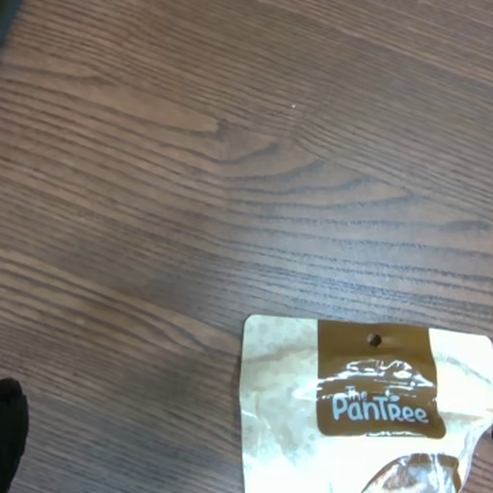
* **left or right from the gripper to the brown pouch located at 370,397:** right
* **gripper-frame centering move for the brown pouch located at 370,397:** right: 2.6 in / down: 4.4 in
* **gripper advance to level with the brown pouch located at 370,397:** 4.5 in
